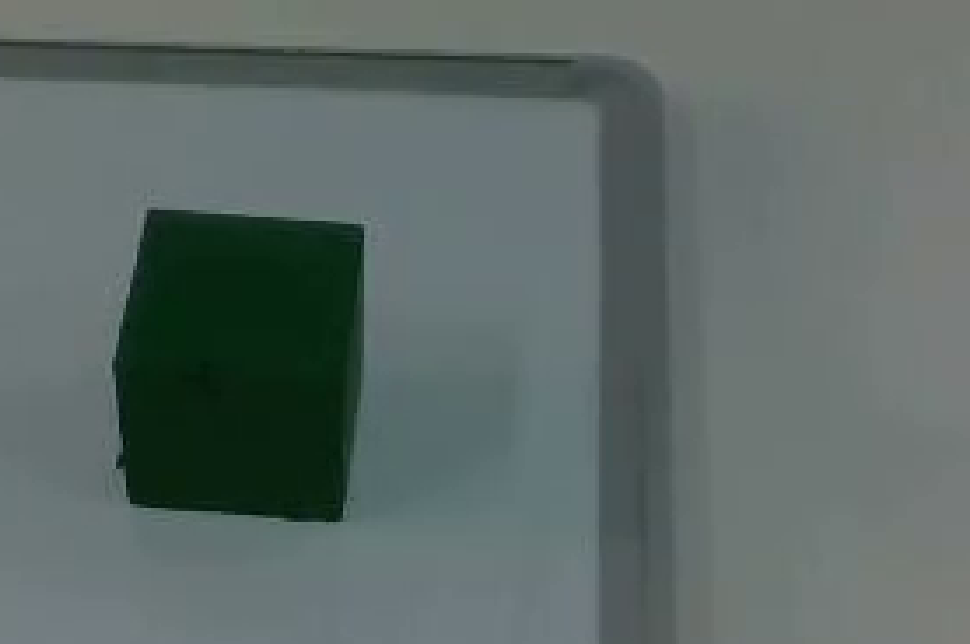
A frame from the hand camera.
Q: Test: the dark green matte cube seen at (239,334) width greater than 3 centimetres? Reply YES or NO.
A: YES
Q: What's the depth of the dark green matte cube seen at (239,334) in this frame? Use a full sentence.
A: The camera sees the dark green matte cube seen at (239,334) at a depth of 45.3 centimetres.
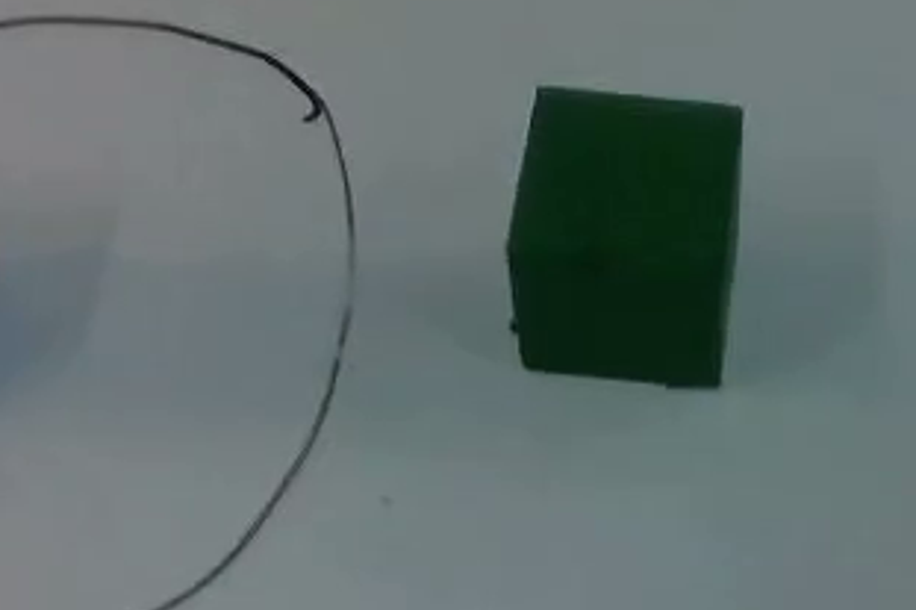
Q: What's the depth of the dark green matte cube seen at (619,251) in this frame? Use a full sentence.
A: The camera sees the dark green matte cube seen at (619,251) at a depth of 40.2 centimetres.
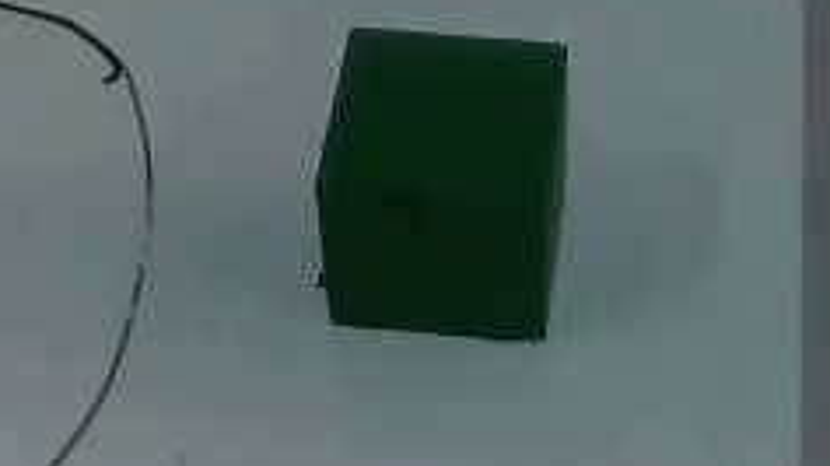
Q: What's the depth of the dark green matte cube seen at (443,148) in this frame? Use a full sentence.
A: The camera sees the dark green matte cube seen at (443,148) at a depth of 45.4 centimetres.
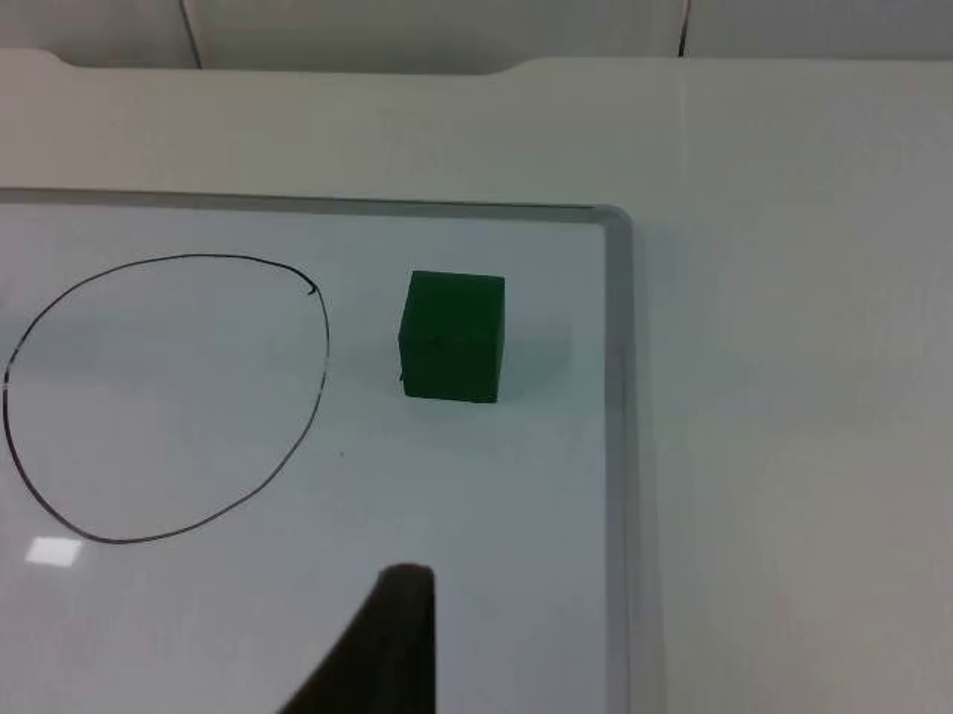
Q: What's the depth of the dark green matte cube seen at (451,326) in this frame? Use a full sentence.
A: The camera sees the dark green matte cube seen at (451,326) at a depth of 45.2 centimetres.
